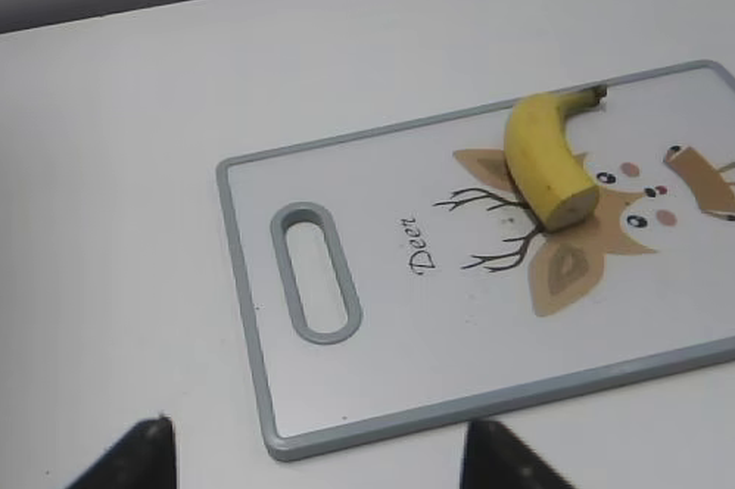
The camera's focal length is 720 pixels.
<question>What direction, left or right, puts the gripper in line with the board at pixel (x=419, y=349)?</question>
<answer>right</answer>
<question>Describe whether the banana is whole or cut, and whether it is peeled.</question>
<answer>The banana has been cut at one end and is still in its peel.</answer>
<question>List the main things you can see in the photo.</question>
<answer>A cut banana on a cutting board with a deer design, on a white surface, with dark gripper fingers at the bottom edge.</answer>
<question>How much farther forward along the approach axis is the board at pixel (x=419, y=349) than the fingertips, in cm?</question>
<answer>25.0</answer>
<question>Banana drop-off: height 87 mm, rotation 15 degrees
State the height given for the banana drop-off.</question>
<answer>87 mm</answer>
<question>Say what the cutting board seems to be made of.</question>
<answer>The cutting board seems to be made of plastic.</answer>
